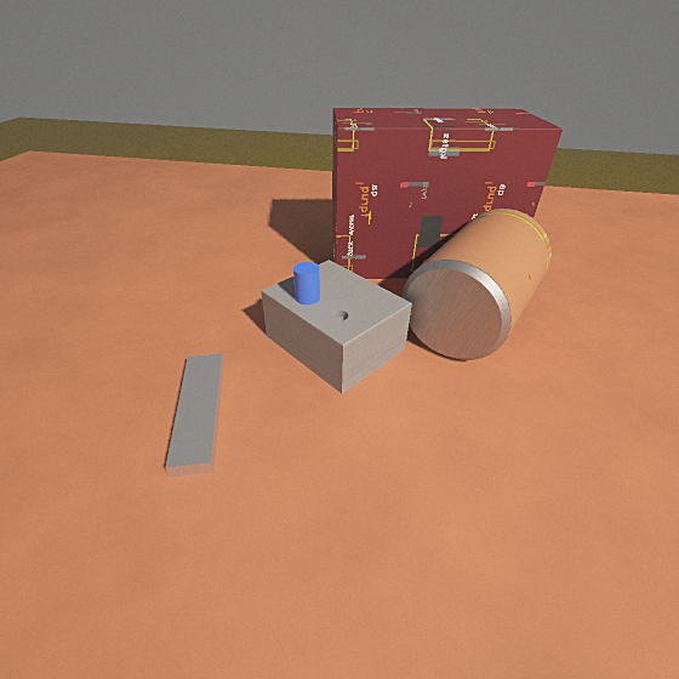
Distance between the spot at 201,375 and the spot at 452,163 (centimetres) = 24
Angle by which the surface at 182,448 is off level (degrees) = 0
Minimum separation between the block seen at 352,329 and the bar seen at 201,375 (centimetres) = 4
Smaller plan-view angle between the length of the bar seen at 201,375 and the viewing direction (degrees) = 9
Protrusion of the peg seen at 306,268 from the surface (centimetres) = 2
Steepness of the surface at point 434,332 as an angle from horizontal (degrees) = 90
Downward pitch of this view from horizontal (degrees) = 39
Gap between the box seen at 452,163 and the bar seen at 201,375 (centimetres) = 13
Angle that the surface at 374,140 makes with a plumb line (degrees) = 0
